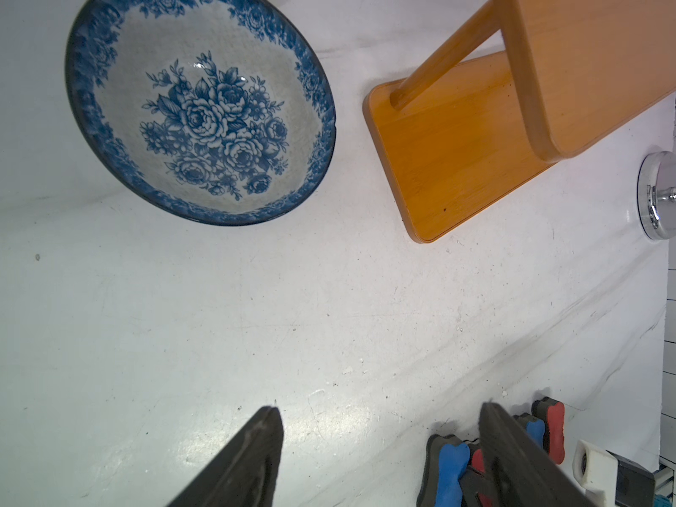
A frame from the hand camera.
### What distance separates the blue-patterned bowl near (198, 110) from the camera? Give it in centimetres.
Roughly 19.0 cm.

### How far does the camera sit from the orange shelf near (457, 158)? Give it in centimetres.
Somewhere near 26.8 cm.

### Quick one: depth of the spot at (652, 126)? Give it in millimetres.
Roughly 447 mm from the viewpoint.

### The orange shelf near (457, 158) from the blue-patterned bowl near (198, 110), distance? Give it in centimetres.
Around 21.9 cm.

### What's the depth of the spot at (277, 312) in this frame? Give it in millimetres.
I'd say 218 mm.

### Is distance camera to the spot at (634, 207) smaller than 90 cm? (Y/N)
Y

